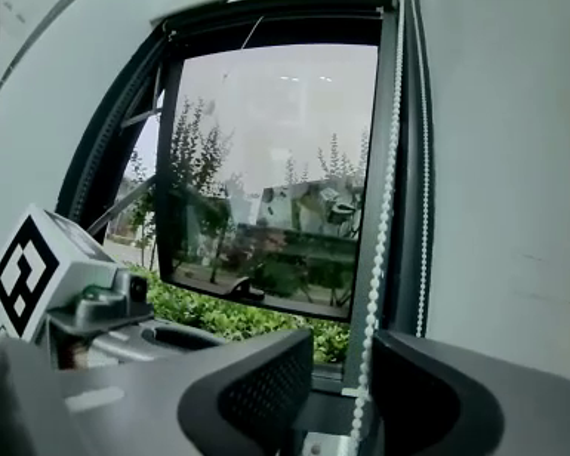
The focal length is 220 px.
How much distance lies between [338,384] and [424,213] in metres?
0.235

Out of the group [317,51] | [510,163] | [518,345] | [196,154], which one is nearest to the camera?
[518,345]

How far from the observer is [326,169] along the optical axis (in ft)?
1.789

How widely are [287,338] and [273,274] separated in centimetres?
55.8

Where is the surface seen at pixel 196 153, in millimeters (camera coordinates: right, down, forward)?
(-267, -216, 654)

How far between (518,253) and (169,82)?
35.10 inches

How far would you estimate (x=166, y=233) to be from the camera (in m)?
0.730

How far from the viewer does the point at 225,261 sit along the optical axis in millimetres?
680

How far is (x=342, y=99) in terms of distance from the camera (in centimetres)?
50.4

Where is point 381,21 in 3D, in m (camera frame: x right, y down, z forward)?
(0.193, -0.493, 0.380)

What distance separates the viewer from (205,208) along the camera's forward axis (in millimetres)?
672

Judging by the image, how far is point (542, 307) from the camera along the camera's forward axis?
0.157 ft

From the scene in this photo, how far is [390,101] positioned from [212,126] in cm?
50.4

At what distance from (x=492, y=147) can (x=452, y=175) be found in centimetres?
7.8

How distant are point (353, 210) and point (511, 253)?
0.473m

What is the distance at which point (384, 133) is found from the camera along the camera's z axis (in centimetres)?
29.0

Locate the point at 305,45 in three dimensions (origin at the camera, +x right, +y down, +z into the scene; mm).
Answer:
(29, -491, 509)

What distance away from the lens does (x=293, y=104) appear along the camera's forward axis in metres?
0.546

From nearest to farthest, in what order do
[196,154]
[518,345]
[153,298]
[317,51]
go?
[518,345] < [317,51] < [196,154] < [153,298]

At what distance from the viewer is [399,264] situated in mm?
225

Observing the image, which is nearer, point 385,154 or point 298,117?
point 385,154

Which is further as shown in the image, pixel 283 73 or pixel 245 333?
pixel 245 333

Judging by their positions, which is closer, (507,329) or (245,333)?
(507,329)
